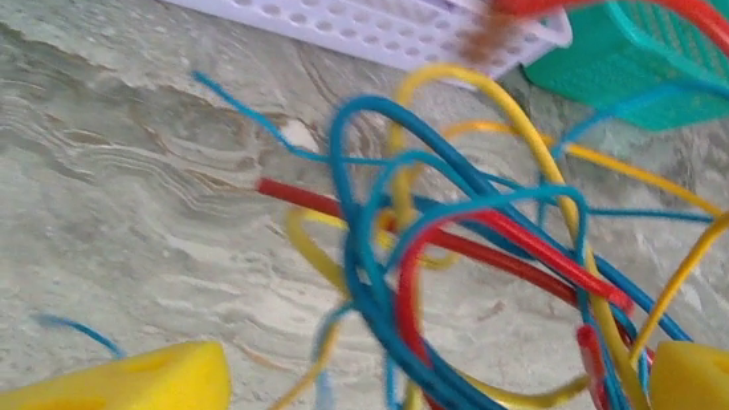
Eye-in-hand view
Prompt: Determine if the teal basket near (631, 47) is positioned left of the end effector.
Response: No.

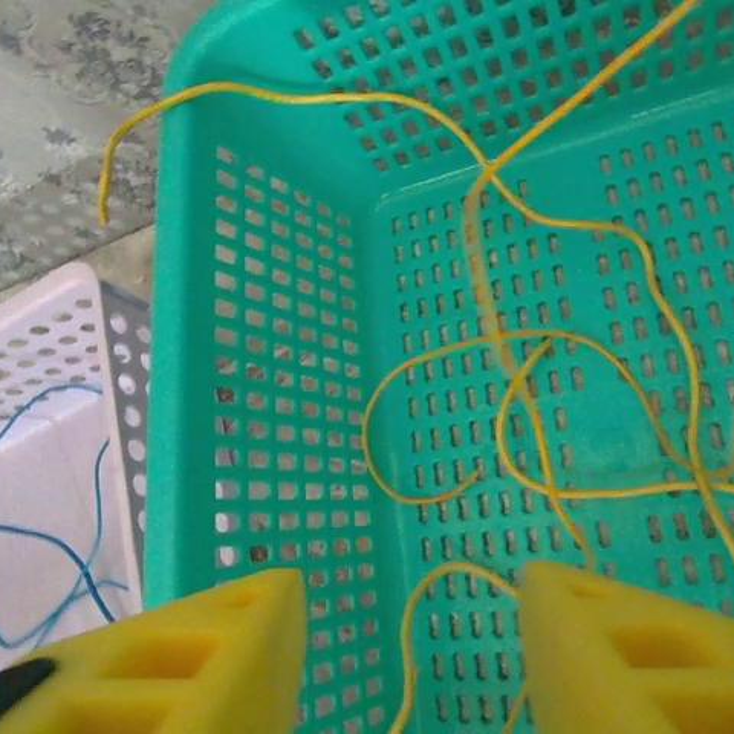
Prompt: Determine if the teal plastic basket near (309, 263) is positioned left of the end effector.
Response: Yes.

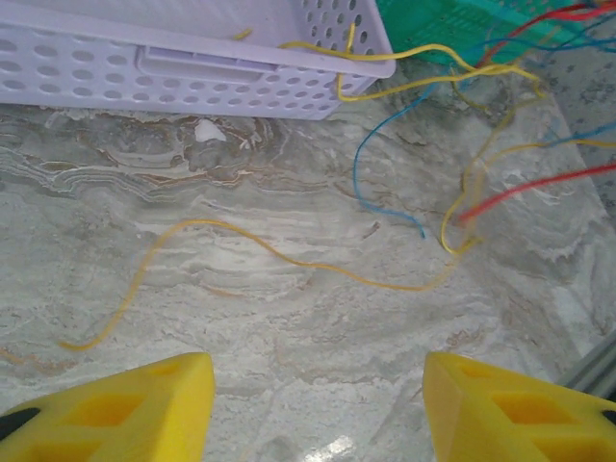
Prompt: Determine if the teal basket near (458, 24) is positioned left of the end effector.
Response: No.

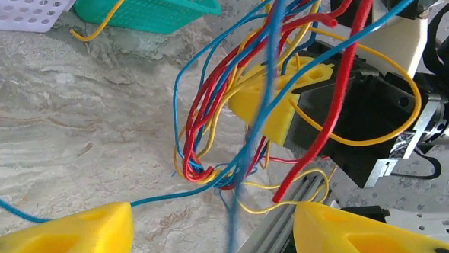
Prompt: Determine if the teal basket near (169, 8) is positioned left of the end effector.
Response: Yes.

